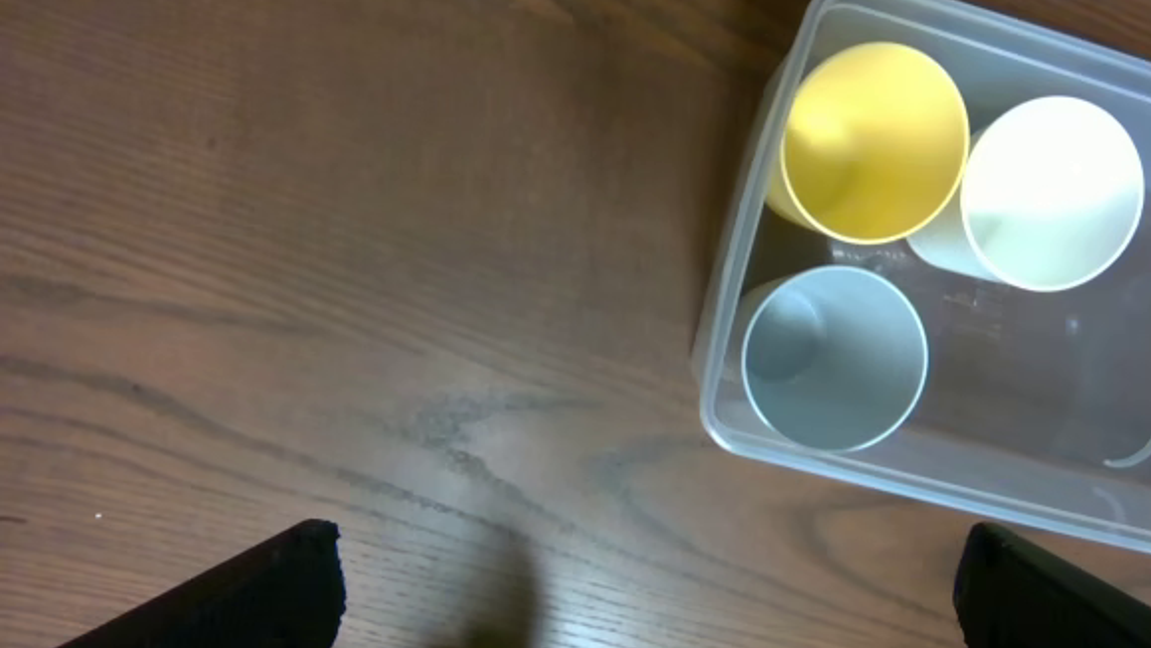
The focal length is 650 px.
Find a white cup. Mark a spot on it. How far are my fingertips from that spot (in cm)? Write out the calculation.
Where the fingertips would meet: at (634, 557), depth ≈ 9.5 cm
White cup: at (1030, 229), depth ≈ 27.5 cm
Forward = object depth - fingertip depth = 27.5 - 9.5 = 18.0 cm
Right of the fingertips ≈ 16.8 cm
Down from the fingertips ≈ -7.6 cm
Straight-line distance = √(forward² + right² + down²) = √(18.0² + 16.8² + (-7.6)²) = 25.8 cm
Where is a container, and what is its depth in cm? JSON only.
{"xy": [1084, 430], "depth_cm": 36.6}
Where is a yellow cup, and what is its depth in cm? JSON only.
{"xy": [867, 171], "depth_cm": 32.7}
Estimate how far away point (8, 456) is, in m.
0.318
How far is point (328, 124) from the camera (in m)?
0.315
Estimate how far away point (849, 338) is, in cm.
32.5
